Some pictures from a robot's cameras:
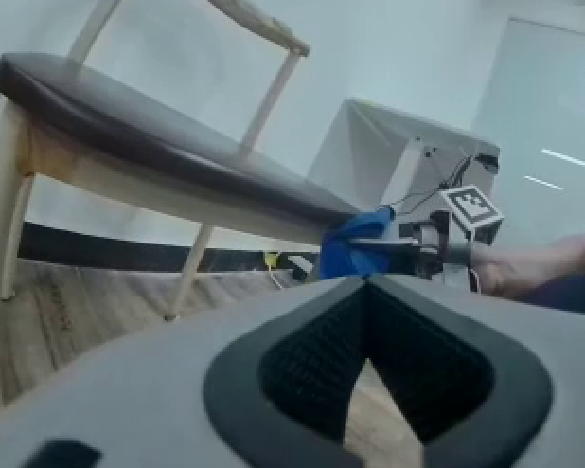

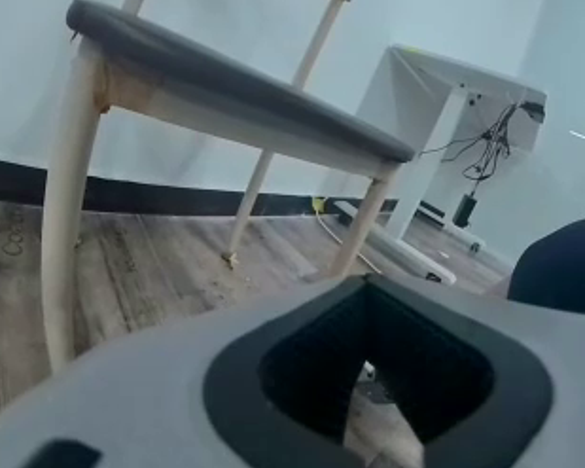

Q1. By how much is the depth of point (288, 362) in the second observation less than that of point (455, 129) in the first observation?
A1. 702 mm

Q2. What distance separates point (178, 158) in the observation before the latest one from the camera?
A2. 185 mm

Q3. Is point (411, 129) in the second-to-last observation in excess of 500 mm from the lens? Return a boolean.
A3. true

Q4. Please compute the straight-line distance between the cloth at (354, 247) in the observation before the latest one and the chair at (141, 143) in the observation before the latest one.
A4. 236 mm

